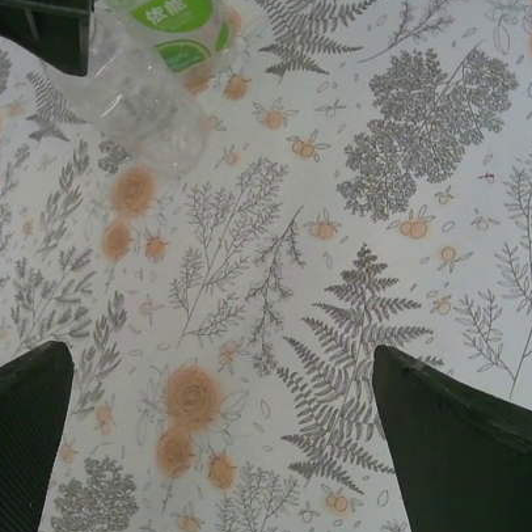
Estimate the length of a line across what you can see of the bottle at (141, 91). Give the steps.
True size ≈ 6.1 cm
Endpoints: (103, 134), (166, 65)
Size in the image = √((166 − 103)² + (134 − 65)²) = 93 px
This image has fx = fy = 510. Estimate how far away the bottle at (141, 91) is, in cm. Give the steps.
Distance from the camera = focal length × true size ÷ size in the image = 510 × 6.1 ÷ 93 = 33.5 cm
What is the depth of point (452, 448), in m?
0.104
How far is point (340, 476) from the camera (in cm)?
33.0
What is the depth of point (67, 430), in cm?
41.6
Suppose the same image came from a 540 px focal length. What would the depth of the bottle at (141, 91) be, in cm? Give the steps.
Distance from the camera = focal length × true size ÷ size in the image = 540 × 6.1 ÷ 93 = 35.4 cm
